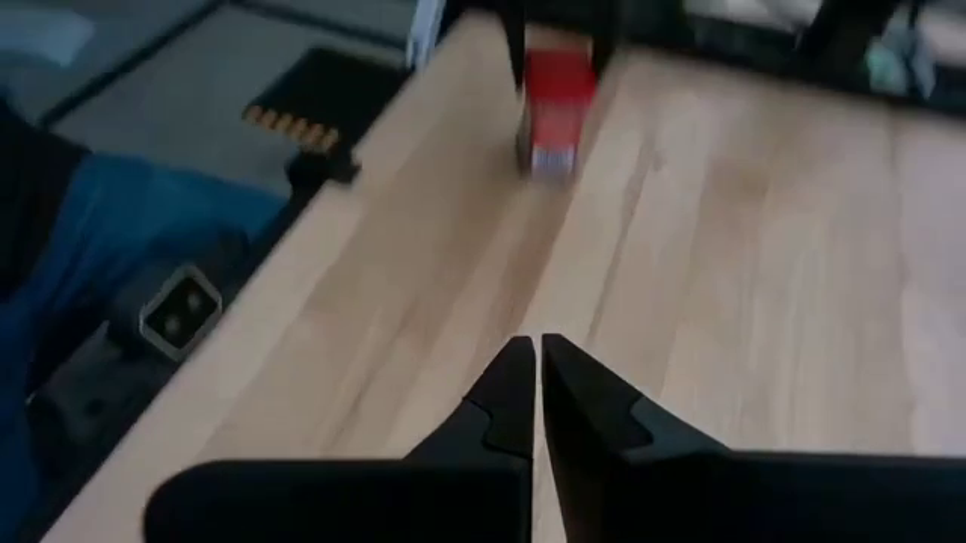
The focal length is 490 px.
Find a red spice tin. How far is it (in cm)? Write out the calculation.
Pixel: (559, 76)
Endpoints: (550, 175), (563, 51)
Span in the image = sqrt((563 - 550)^2 + (175 - 51)^2) = 125 px
Actual span ≈ 9.0 cm
Depth = focal length * actual span / span in the image = 490 * 9.0 / 125 = 35.3 cm
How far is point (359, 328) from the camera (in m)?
0.32
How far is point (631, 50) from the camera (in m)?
0.50
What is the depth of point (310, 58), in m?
1.96
